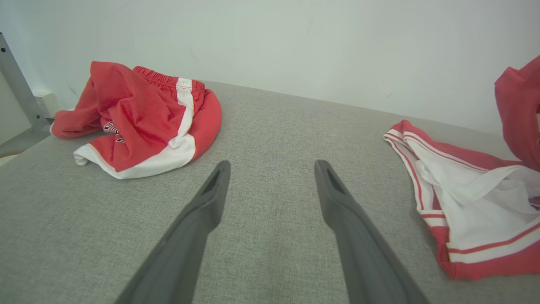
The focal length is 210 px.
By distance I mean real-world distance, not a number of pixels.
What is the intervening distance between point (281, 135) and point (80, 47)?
760mm

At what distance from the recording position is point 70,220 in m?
0.168

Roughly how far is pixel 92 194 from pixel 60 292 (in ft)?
0.285

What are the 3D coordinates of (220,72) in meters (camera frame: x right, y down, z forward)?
(-0.145, -0.236, 0.617)

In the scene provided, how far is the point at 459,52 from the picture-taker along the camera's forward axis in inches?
20.32

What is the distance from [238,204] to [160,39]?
0.613m

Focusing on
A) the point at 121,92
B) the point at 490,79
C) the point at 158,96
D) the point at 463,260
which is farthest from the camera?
the point at 490,79

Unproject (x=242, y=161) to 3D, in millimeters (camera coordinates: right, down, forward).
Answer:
(-32, 12, 240)

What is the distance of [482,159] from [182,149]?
374 mm

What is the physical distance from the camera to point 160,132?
0.742 feet

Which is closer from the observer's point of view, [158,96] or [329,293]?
[329,293]

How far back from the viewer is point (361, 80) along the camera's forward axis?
0.584 m

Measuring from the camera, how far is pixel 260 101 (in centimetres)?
38.7

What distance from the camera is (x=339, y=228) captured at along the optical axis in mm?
76

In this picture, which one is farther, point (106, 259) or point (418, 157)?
point (418, 157)

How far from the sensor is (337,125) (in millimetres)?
336

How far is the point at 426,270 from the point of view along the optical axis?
0.539 feet

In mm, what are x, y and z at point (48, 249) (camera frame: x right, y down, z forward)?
(-176, 77, 149)

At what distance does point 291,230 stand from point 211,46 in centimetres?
57.6

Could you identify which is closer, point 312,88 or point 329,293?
point 329,293

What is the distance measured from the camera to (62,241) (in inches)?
6.10

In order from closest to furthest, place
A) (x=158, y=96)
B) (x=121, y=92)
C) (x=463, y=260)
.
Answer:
(x=463, y=260)
(x=121, y=92)
(x=158, y=96)
